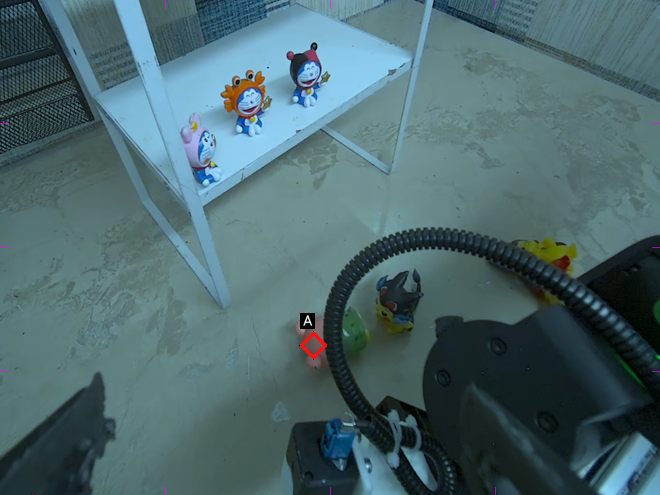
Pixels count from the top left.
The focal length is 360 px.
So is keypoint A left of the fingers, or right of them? right
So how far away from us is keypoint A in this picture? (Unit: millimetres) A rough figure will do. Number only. 336
